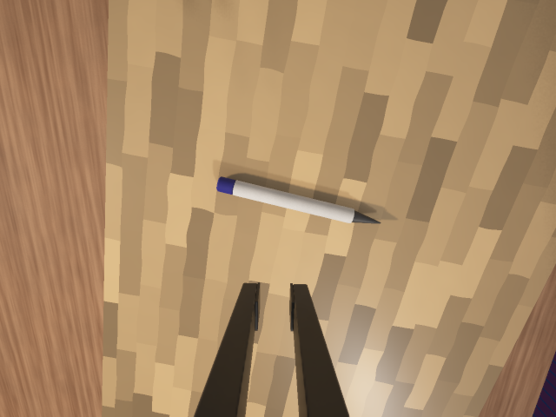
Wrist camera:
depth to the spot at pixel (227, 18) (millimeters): 196
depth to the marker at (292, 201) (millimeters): 217
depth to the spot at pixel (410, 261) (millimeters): 238
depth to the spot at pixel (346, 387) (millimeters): 277
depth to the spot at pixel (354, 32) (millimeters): 195
